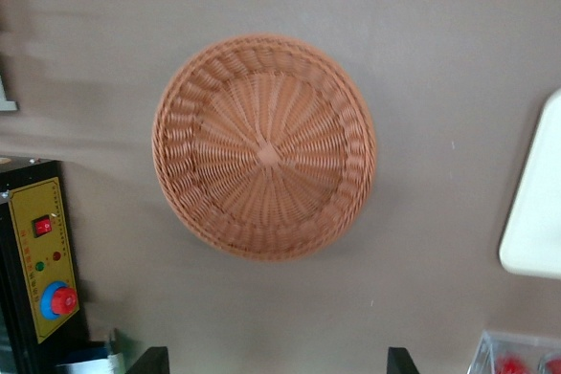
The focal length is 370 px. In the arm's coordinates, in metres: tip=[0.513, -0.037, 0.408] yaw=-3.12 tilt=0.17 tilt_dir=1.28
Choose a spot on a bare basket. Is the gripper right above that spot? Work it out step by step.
Bare basket: pixel (265, 146)
Spot straight below the gripper: (313, 182)
Error right in the picture: about -0.067 m
Error up in the picture: about 0.050 m
Picture right, in the arm's axes = (cos(yaw), sin(yaw)) = (cos(-3.12), sin(-3.12)) = (-1.000, -0.022)
Picture up, in the arm's axes = (-sin(yaw), cos(yaw)) = (0.022, -1.000)
Move = error right * picture right + error up * picture up = -0.067 * (-1.000, -0.022) + 0.050 * (0.022, -1.000) = (0.068, -0.049) m
Target = tip + move = (0.513, -0.037) + (0.068, -0.049) = (0.581, -0.086) m
Length of the move = sqrt(0.068^2 + (-0.049)^2) = 0.084 m
Lined up (within 0.02 m)? 0.084 >= 0.02, so no
